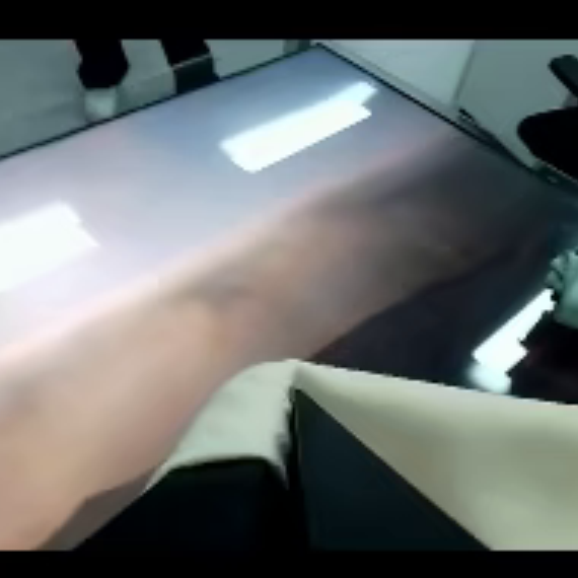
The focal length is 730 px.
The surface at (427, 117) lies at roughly 1229 mm from the camera.
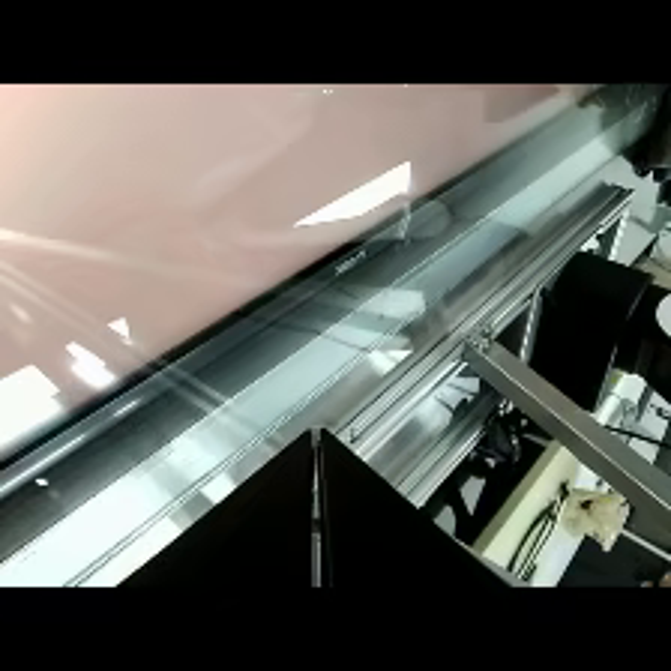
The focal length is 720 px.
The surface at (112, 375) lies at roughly 305 mm from the camera.
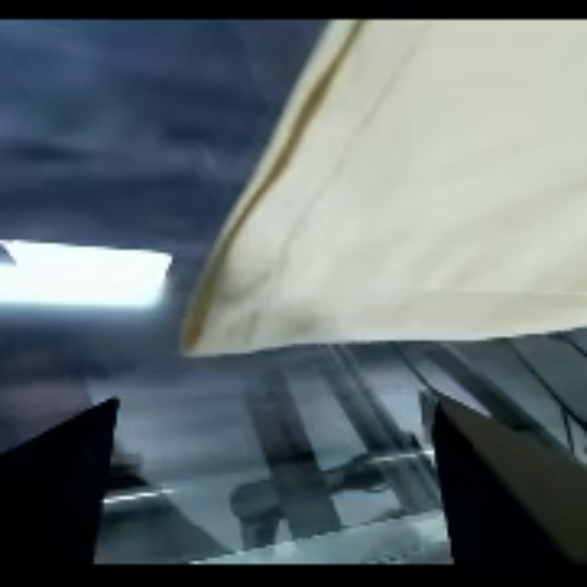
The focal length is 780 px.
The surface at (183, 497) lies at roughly 264 mm from the camera.
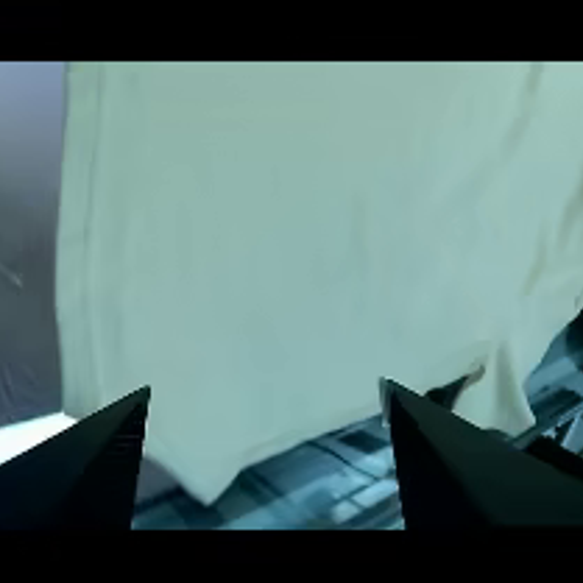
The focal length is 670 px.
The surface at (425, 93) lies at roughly 392 mm from the camera.
